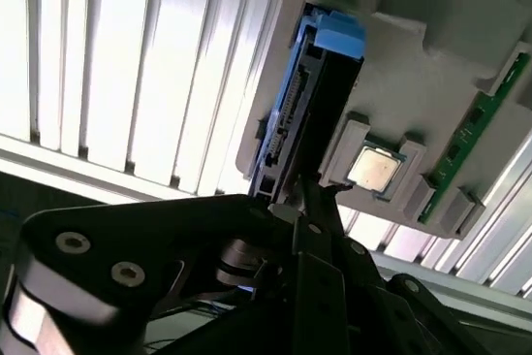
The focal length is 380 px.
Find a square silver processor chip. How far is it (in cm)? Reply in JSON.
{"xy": [374, 169], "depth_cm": 29.8}
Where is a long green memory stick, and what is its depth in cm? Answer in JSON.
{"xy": [486, 106], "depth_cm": 26.4}
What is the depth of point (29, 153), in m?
0.32
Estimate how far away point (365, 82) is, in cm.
27.5
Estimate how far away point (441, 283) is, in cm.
38.3
